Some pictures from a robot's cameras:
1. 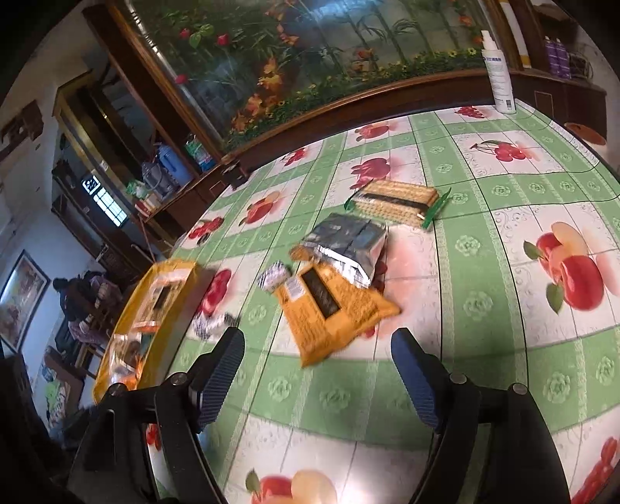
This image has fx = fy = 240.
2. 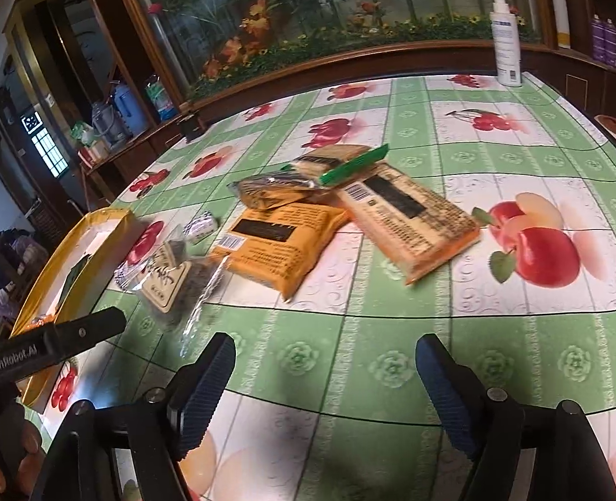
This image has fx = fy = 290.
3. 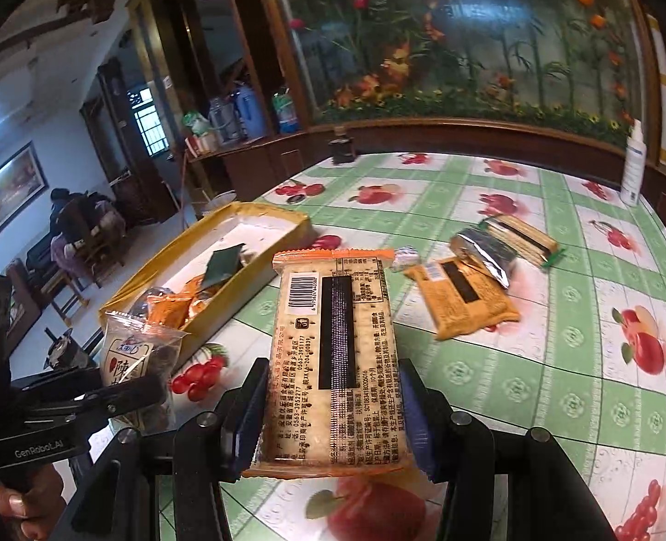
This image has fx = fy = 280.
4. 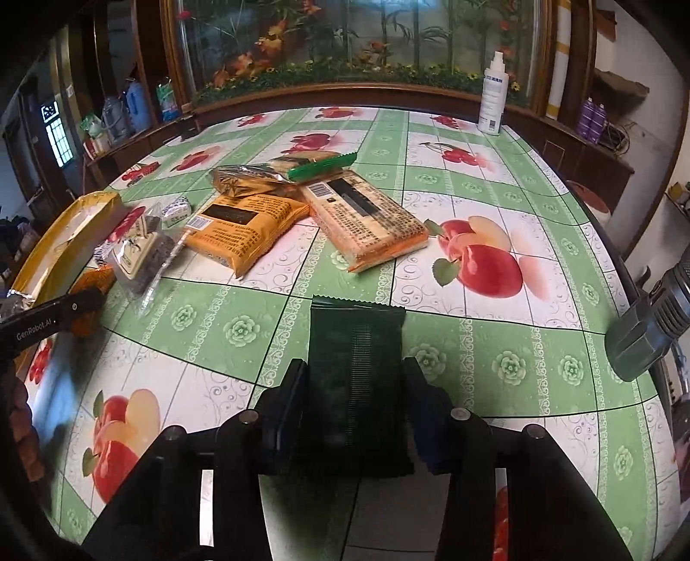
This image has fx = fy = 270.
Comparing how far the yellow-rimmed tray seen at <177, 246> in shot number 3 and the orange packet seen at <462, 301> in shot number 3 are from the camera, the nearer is the orange packet.
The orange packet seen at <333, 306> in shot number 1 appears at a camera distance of 17.3 cm.
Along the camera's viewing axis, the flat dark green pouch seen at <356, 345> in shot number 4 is 12.5 cm out.
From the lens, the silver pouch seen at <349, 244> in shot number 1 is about 18.1 cm away.
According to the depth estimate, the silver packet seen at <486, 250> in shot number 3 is 22.6 cm from the camera.
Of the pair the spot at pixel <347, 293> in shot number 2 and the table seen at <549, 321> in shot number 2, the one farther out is the spot at pixel <347, 293> in shot number 2.
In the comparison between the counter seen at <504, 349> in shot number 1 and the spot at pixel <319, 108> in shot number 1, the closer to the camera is the counter seen at <504, 349> in shot number 1.
